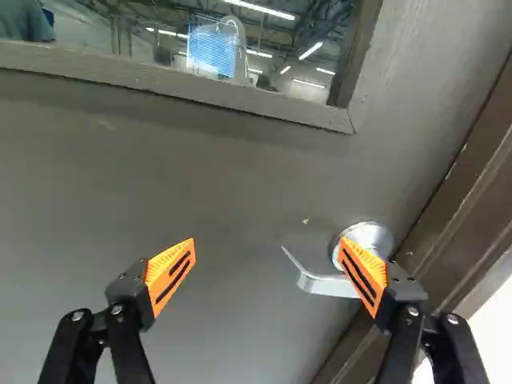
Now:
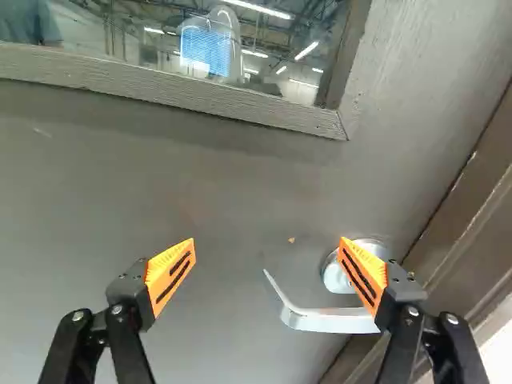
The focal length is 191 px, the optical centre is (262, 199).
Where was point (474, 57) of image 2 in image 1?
[463, 63]
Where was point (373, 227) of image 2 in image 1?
[376, 211]
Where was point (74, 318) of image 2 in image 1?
on the gripper
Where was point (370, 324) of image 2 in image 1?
hidden
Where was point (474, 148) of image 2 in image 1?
[464, 141]
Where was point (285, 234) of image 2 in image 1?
[299, 216]
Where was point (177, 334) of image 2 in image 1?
[201, 307]
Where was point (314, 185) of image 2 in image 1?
[326, 172]
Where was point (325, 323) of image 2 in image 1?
[335, 288]
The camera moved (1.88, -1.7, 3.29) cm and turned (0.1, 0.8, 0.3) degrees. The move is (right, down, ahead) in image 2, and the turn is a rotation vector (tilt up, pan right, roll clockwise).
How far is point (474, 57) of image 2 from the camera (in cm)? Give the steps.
Match in image 1: (463, 63)
Lens distortion: too large to triangulate
Depth by eye: about 14.9 cm
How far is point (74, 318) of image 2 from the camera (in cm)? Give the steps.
Match in image 1: it moves with the camera, so can't triangulate
Depth by eye: about 9.7 cm
